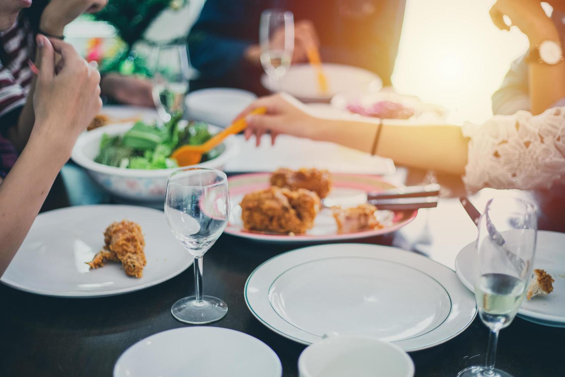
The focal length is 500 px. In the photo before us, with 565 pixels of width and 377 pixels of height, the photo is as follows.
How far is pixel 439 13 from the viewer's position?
5.95m

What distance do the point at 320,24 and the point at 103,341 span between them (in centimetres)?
307

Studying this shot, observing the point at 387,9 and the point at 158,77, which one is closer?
the point at 158,77

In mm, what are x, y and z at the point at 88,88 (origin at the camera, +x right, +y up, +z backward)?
(-369, 190, -954)

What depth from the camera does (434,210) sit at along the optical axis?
1.23m

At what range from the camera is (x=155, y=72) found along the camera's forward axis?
156 centimetres

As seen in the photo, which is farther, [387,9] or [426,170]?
[387,9]

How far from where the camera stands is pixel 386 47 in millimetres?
3178

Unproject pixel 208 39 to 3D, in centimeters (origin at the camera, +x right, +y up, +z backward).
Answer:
(-41, 83, -281)

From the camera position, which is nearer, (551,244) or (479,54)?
(551,244)

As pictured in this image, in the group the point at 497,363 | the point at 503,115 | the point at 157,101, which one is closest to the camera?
the point at 497,363

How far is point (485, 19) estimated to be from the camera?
543 centimetres

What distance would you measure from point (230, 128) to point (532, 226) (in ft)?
3.10

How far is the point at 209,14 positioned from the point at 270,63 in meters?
1.29

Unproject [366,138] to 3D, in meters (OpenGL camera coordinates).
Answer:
(0.25, 0.15, -1.51)

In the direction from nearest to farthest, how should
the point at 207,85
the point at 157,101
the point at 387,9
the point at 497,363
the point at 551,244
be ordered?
the point at 497,363 < the point at 551,244 < the point at 157,101 < the point at 207,85 < the point at 387,9

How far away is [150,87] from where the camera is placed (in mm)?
1979

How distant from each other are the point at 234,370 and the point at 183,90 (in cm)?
113

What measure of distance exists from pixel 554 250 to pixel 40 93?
40.2 inches

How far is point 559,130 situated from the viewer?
4.09 ft

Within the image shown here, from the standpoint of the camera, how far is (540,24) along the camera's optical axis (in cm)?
136

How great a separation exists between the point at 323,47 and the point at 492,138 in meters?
2.05

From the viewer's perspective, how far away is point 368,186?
54.4 inches
